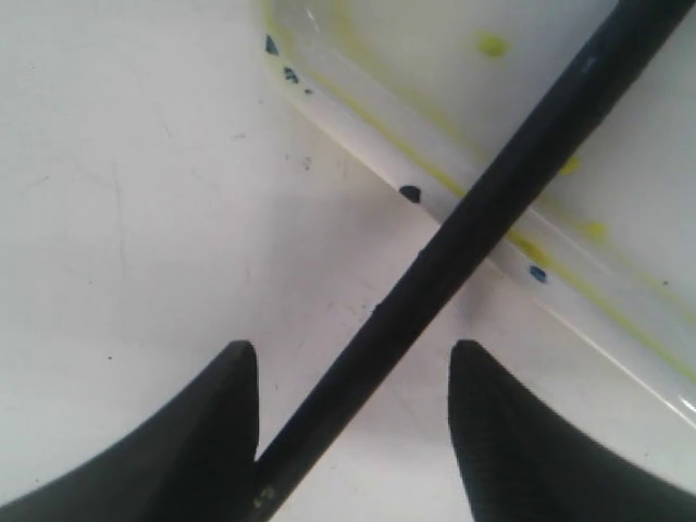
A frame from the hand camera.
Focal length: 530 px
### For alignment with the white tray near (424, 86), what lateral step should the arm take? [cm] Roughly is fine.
right by 2 cm

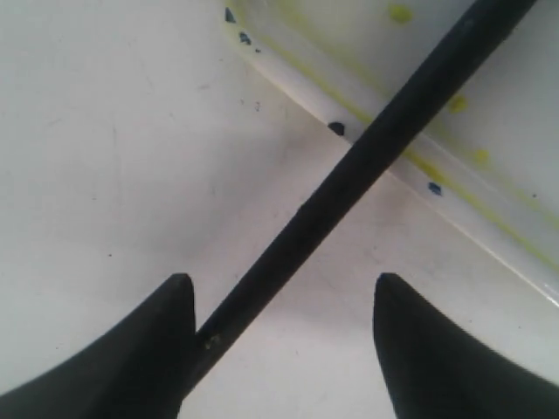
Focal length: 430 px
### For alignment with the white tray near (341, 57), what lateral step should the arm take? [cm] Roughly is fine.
right by 2 cm

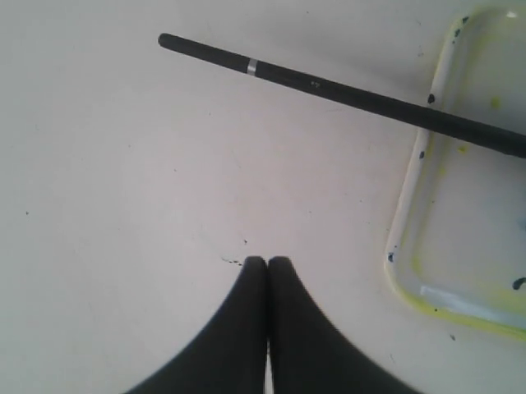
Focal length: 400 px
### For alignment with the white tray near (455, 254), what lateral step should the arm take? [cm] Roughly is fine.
right by 12 cm

